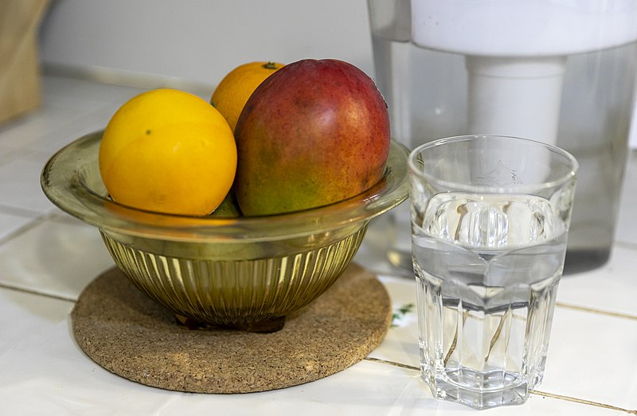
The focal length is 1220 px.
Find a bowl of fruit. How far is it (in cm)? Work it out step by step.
Position in the image: (244, 206)
Edge pixels: (63, 209), (404, 162)
Size in the image = sqrt((404 - 63)**2 + (209 - 162)**2) = 344 px
Physical size ~ 19.0 cm
Distance = focal length * physical size / size in the image = 1220 * 19.0 / 344 = 67.4 cm
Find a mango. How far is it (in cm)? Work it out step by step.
Position in the image: (310, 139)
Edge pixels: (239, 202), (373, 81)
Size in the image = sqrt((373 - 239)**2 + (202 - 81)**2) = 181 px
Physical size ~ 10.0 cm
Distance = focal length * physical size / size in the image = 1220 * 10.0 / 181 = 67.4 cm
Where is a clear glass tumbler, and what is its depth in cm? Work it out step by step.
Position in the image: (487, 262)
Edge pixels: (480, 408), (494, 135)
Size in the image = sqrt((494 - 480)**2 + (408 - 135)**2) = 273 px
Physical size ~ 15.0 cm
Distance = focal length * physical size / size in the image = 1220 * 15.0 / 273 = 67.0 cm
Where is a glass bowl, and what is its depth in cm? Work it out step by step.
Position in the image: (222, 246)
Edge pixels: (47, 195), (353, 256)
Size in the image = sqrt((353 - 47)**2 + (256 - 195)**2) = 312 px
Physical size ~ 17.5 cm
Distance = focal length * physical size / size in the image = 1220 * 17.5 / 312 = 68.4 cm
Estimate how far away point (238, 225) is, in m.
0.65
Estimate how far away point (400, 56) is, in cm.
85.1
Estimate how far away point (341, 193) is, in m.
0.68
